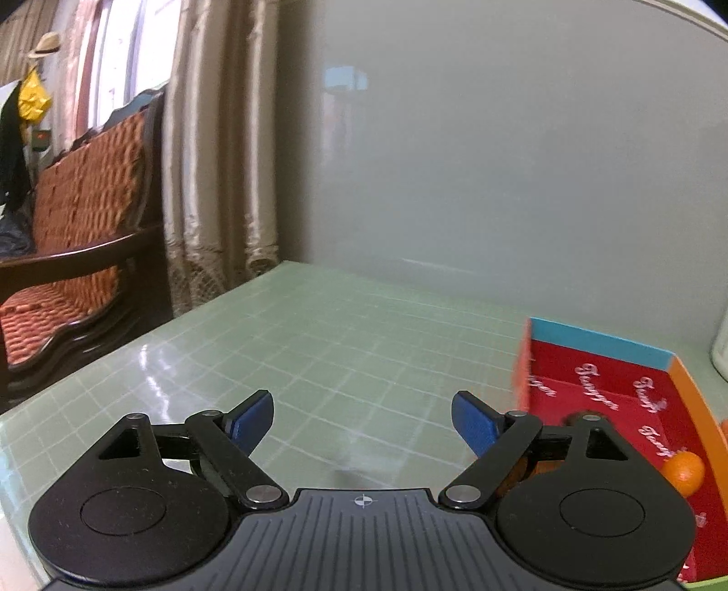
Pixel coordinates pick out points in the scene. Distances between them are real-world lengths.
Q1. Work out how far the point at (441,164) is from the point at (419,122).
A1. 0.074 m

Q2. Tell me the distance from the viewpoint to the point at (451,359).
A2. 0.316 m

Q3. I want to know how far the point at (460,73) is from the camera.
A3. 0.388 m

